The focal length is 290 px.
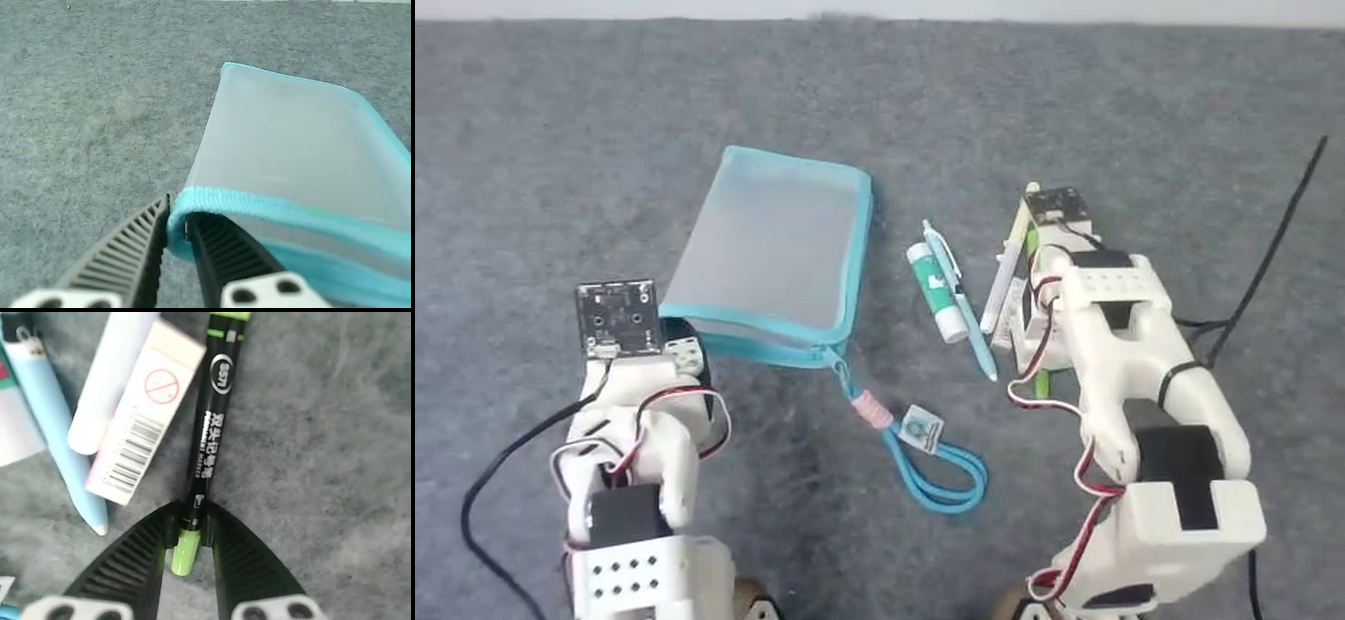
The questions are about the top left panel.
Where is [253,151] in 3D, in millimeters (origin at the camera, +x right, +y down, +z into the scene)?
(35, -3, 205)

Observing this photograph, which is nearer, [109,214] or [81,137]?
[109,214]

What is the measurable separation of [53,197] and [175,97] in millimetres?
125

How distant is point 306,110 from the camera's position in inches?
8.80

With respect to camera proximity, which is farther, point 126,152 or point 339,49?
point 339,49

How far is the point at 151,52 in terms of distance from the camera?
0.948ft

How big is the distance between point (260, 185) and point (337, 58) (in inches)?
6.33

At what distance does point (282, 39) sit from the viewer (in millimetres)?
290

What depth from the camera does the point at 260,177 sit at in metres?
0.195

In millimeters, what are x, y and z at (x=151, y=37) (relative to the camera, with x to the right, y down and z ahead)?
(-55, -122, 301)

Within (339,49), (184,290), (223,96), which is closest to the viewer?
(184,290)

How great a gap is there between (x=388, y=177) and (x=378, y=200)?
21mm

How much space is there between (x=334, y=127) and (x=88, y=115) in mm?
199

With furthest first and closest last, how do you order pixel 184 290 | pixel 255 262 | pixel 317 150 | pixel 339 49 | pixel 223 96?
pixel 339 49 > pixel 223 96 > pixel 317 150 > pixel 184 290 > pixel 255 262

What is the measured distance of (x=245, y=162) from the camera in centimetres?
20.1

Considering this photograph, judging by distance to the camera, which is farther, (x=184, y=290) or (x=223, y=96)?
(x=223, y=96)

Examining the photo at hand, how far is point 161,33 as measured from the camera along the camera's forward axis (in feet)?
0.998

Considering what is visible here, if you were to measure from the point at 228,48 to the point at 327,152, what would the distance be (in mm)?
147

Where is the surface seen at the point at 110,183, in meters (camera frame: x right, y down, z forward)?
(-0.069, 0.021, 0.215)

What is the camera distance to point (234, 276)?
0.268ft

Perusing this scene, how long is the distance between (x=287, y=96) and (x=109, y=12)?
9.01 inches

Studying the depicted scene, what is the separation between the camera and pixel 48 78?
27.7 cm

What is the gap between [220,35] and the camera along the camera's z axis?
298 millimetres
